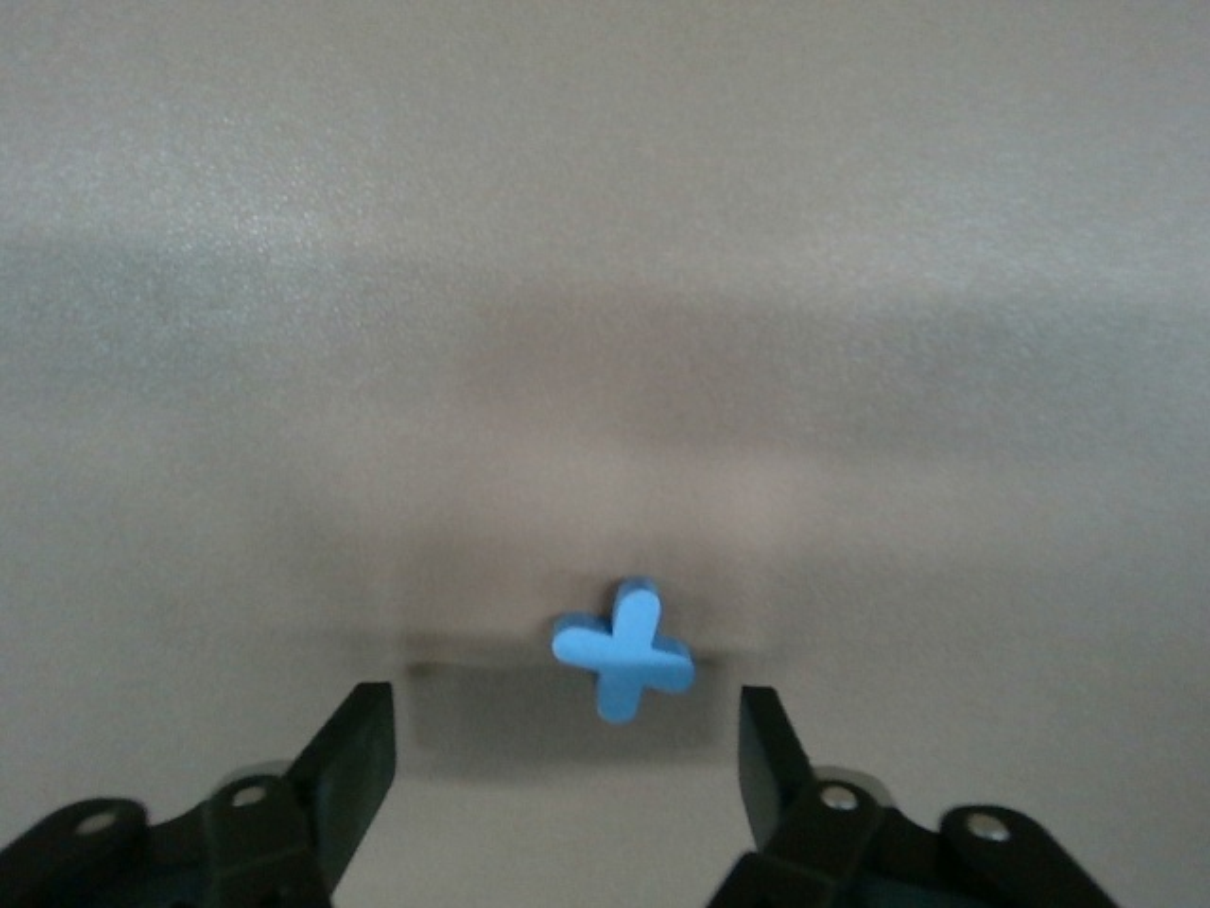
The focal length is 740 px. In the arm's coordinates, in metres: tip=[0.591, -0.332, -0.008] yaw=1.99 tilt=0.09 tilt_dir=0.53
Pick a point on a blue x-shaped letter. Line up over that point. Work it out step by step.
Blue x-shaped letter: pixel (624, 649)
Where the gripper would land: (565, 739)
Gap right in the picture ≈ 0.014 m
Gap up in the picture ≈ 0.026 m
Picture right, in the arm's axes = (cos(yaw), sin(yaw)) = (cos(1.99), sin(1.99)) = (-0.407, 0.913)
Picture up, in the arm's axes = (-sin(yaw), cos(yaw)) = (-0.913, -0.407)
Move = gap right × picture right + gap up × picture up = 0.014 × (-0.407, 0.913) + 0.026 × (-0.913, -0.407) = (-0.029, 0.002) m
Goal = tip + move = (0.591, -0.332) + (-0.029, 0.002) = (0.562, -0.330) m
Distance to move = √((-0.029)² + 0.002²) = 0.029 m
Already lined up (within 0.02 m)? 0.029 ≥ 0.02, so no
